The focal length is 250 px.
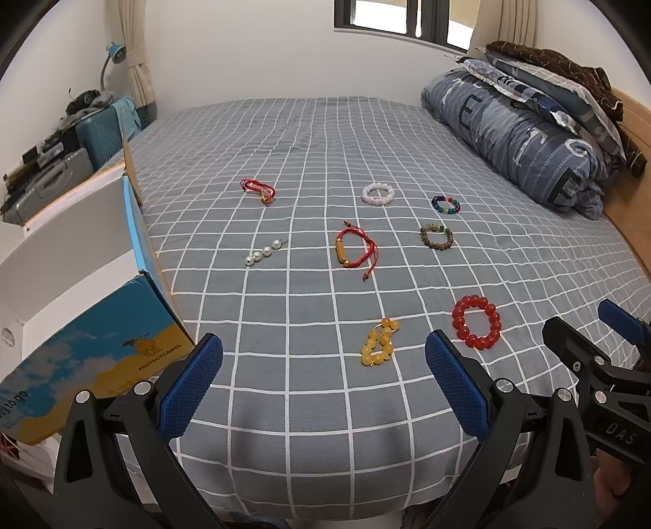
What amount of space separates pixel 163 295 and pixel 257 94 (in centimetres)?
119.9

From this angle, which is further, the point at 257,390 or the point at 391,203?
the point at 391,203

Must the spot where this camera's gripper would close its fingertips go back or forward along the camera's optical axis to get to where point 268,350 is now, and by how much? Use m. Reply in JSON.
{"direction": "forward", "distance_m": 0.091}

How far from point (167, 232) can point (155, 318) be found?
0.23 meters

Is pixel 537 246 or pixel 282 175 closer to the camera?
pixel 537 246

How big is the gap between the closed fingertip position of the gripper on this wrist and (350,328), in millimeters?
117

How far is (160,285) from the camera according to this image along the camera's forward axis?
18.3 cm

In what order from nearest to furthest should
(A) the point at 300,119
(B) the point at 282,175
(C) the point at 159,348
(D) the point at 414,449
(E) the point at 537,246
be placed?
(D) the point at 414,449 < (C) the point at 159,348 < (E) the point at 537,246 < (B) the point at 282,175 < (A) the point at 300,119

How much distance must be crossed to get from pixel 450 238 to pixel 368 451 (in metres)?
0.31

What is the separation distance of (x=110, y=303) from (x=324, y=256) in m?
0.24

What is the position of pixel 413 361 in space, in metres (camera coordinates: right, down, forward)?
(0.084, 0.088, 0.215)

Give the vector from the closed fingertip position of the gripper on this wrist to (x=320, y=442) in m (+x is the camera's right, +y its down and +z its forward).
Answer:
(-0.003, 0.101, 0.031)

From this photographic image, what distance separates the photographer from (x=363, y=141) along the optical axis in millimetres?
710

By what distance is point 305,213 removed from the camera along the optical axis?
384 mm

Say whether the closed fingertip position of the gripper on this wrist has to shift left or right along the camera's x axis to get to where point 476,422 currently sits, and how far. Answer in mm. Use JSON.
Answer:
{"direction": "right", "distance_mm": 50}

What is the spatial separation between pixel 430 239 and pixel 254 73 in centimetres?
115.3

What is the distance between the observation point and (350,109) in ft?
2.99

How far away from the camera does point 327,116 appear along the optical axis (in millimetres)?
872

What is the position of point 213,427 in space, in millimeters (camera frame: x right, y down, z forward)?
(-92, 132, 163)

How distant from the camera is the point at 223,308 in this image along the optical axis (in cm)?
25.4

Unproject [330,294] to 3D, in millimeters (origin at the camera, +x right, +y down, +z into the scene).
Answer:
(7, 28, 272)

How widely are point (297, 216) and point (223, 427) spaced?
302 millimetres

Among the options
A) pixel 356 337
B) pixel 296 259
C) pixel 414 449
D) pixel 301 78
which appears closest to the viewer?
pixel 414 449

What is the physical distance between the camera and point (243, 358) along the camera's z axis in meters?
0.21

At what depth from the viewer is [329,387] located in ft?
0.64

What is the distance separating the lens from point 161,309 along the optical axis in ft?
0.54

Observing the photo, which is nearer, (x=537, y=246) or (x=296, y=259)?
(x=296, y=259)
